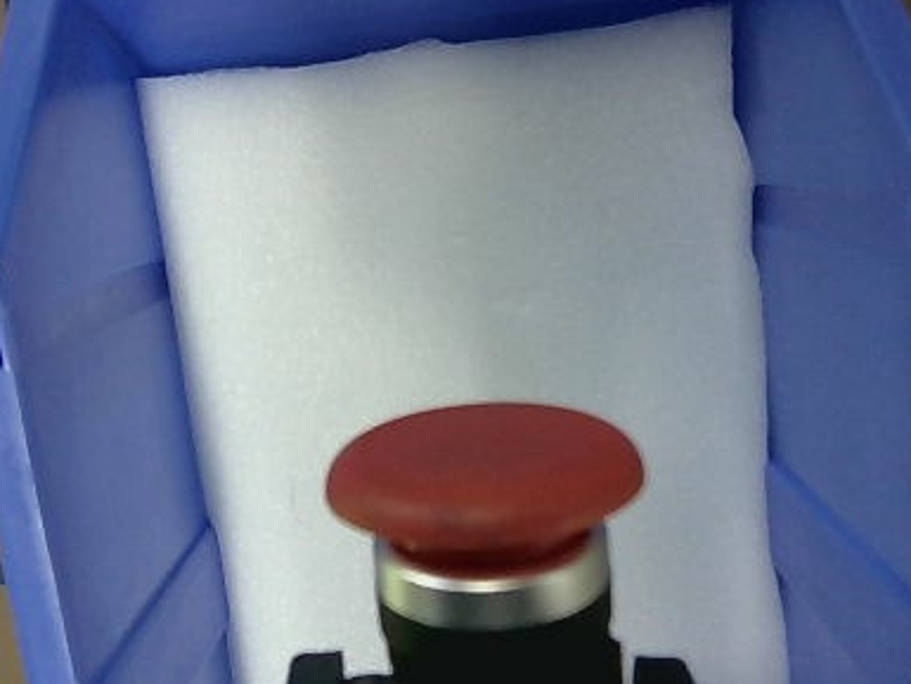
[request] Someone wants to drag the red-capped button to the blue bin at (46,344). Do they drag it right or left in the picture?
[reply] Left
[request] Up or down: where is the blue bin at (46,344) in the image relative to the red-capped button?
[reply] Up
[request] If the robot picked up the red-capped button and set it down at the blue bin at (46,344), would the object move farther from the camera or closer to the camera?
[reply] Farther
